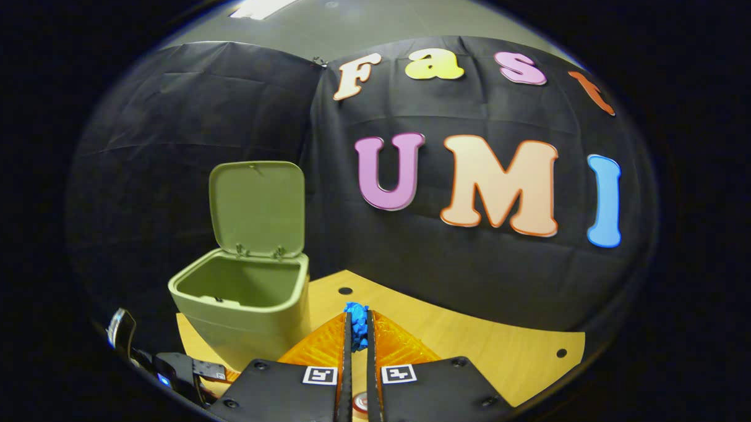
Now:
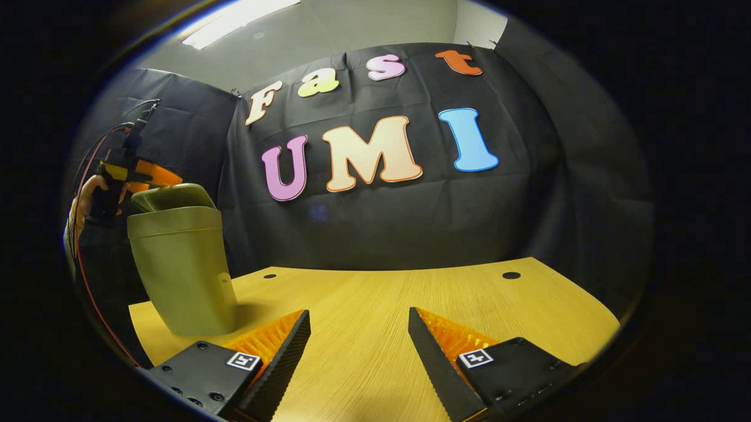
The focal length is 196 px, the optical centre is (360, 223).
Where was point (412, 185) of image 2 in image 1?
[539, 243]
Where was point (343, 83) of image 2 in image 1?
[469, 72]
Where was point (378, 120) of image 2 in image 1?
[521, 142]
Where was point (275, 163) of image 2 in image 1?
[373, 158]
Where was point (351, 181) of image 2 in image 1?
[473, 218]
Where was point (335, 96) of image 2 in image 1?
[460, 88]
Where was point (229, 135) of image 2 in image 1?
[312, 108]
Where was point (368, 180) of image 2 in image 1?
[495, 222]
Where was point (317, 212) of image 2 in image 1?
[419, 236]
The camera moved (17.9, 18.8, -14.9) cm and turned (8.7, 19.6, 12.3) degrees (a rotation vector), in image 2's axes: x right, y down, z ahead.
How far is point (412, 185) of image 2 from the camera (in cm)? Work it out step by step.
Same point in image 1: (539, 243)
Lens distortion: too large to triangulate
Depth by eye: about 65.6 cm
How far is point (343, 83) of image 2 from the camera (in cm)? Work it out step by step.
Same point in image 1: (469, 72)
Lens distortion: too large to triangulate
Depth by eye: about 72.5 cm
